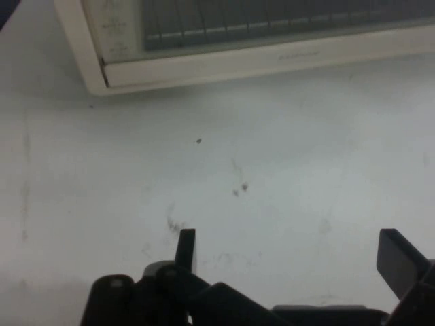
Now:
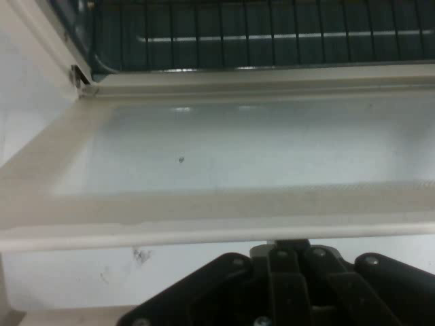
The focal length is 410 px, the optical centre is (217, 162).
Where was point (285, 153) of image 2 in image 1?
[289, 120]
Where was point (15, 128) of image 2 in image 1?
[39, 125]
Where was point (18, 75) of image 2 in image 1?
[34, 76]
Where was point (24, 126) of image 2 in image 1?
[48, 122]
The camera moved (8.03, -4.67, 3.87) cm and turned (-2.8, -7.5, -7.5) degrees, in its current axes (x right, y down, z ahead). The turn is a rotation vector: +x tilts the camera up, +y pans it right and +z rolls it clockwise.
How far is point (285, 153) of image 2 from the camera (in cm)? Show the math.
Match in image 1: (289, 120)
Lens distortion: small
Corrected for the turn = (289, 120) rotated by (2.8, 7.5, 7.5) degrees = (353, 112)
Parallax in x = 353 - 285 = 68 px
Pixels from centre = 353 - 217 = 136 px
Depth = (focal length * move right - pixels from centre * move ahead) / parallax = (410 * 8.03 - 136 * 3.87) / 68 = (3292.3 - 526.32) / 68 = 2765.98 / 68 = 40.7 cm
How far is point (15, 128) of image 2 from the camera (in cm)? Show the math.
Match in image 1: (39, 125)
Lens distortion: small
Corrected for the turn = (39, 125) rotated by (2.8, 7.5, 7.5) degrees = (106, 88)
Parallax in x = 106 - 15 = 91 px
Pixels from centre = 106 - 217 = -111 px
Depth = (focal length * move right - pixels from centre * move ahead) / parallax = (410 * 8.03 - (-111) * 3.87) / 91 = (3292.3 - (-429.57)) / 91 = 3721.87 / 91 = 40.9 cm
